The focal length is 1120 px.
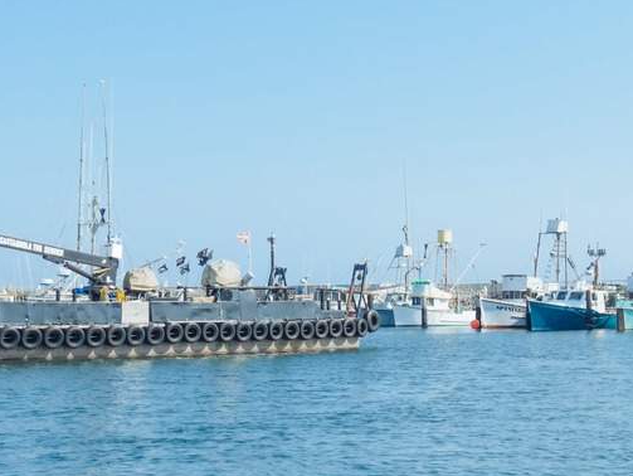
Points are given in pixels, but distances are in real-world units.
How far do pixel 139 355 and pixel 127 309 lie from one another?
8.72ft

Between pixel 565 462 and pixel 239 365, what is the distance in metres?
35.5

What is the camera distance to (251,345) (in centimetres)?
6770

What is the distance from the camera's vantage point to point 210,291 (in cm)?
7048

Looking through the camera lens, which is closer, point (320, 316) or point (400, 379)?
point (400, 379)

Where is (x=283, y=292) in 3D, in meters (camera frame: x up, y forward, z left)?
(-3.60, 73.49, 2.10)

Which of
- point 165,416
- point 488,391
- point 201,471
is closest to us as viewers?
point 201,471

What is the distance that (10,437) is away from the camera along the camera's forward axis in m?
31.8

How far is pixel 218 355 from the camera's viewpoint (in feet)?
217

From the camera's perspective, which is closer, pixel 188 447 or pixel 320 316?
pixel 188 447

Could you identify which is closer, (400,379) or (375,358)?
(400,379)

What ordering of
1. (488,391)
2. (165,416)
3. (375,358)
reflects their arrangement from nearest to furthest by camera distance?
(165,416), (488,391), (375,358)

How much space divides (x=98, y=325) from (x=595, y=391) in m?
28.0

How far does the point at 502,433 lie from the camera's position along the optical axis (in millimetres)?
32891

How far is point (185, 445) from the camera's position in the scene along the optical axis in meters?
30.9

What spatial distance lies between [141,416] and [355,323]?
37442mm

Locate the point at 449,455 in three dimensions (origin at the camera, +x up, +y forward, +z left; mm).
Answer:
(-5617, 28581, -3441)

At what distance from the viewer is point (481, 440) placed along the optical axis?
31.5 metres

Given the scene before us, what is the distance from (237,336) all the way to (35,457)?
38549 mm

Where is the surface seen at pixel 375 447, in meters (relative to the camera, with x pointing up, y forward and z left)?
(-5.71, 30.27, -1.61)

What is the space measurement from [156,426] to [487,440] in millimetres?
10388

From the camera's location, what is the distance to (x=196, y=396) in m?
44.6

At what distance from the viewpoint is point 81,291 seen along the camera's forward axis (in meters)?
67.9
